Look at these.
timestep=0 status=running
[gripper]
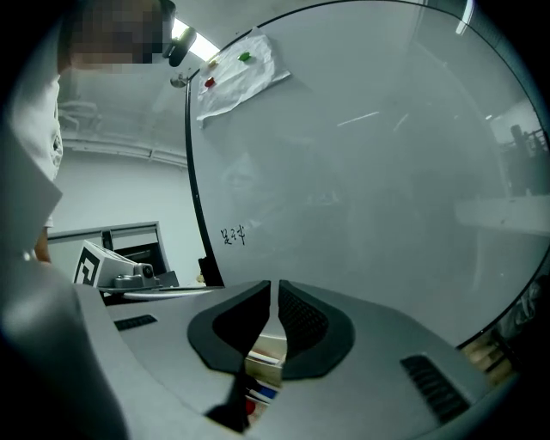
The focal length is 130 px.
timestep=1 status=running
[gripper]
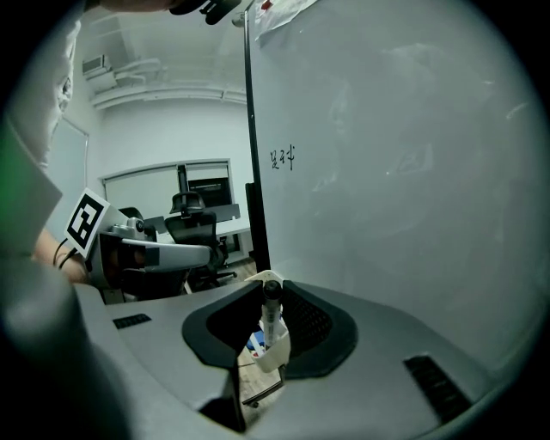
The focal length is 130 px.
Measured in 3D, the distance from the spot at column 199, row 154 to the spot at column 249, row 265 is 1989 mm.
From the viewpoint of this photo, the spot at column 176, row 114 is 1446 mm away.
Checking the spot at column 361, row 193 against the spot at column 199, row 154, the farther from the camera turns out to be the spot at column 199, row 154.
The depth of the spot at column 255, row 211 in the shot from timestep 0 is 177 mm.
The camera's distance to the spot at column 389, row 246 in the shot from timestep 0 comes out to 112 mm.
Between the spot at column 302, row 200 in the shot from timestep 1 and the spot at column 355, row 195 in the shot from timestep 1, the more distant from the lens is the spot at column 302, row 200 in the shot from timestep 1.
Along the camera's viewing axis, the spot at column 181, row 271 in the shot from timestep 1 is 130 mm out.
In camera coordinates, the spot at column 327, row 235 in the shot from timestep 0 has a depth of 140 mm.
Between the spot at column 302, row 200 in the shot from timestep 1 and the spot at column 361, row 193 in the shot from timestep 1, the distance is 64 mm.
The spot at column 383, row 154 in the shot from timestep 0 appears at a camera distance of 108 mm.
